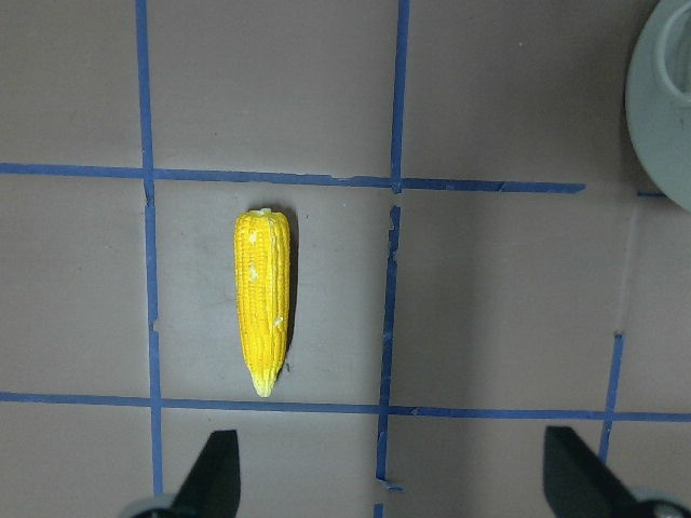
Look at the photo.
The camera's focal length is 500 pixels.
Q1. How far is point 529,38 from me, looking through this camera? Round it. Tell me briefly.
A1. From the viewpoint of this photo, point 529,38 is 0.46 m away.

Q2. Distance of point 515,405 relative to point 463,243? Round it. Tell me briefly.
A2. The 3D distance between point 463,243 and point 515,405 comes to 0.18 m.

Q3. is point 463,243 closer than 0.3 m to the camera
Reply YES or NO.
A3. NO.

